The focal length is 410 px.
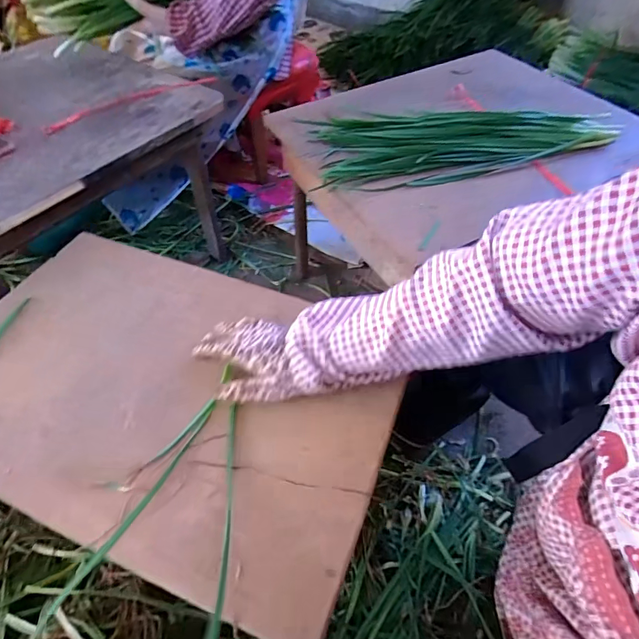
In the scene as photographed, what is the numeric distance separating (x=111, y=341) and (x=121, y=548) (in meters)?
0.25

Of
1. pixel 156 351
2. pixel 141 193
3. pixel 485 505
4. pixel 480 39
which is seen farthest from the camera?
pixel 480 39

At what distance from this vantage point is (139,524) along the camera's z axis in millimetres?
388

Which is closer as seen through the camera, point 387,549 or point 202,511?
point 202,511

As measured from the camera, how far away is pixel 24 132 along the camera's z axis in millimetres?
713

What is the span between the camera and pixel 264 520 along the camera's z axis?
1.271 feet

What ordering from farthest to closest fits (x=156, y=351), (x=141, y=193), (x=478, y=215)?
(x=141, y=193), (x=478, y=215), (x=156, y=351)

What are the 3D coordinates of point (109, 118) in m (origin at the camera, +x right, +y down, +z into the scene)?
(-0.372, -0.357, 0.731)

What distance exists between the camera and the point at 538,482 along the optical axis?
0.47 meters

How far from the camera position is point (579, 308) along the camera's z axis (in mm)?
294

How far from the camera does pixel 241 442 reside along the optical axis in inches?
17.17

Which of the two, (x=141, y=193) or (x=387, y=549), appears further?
(x=141, y=193)

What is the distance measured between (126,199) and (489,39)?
1363 mm

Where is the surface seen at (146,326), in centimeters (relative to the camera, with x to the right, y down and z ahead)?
(-23.0, 0.9, 54.8)

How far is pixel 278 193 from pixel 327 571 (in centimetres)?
103.9

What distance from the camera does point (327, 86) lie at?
1670mm

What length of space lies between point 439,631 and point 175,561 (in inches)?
16.67

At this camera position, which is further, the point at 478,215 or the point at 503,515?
the point at 503,515

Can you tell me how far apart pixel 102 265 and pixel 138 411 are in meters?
0.25

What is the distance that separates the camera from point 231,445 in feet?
1.43

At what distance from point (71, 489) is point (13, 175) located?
1.673 feet

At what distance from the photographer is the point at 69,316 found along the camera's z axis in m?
0.55

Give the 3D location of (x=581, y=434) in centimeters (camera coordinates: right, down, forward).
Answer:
(26.1, 11.5, 40.6)
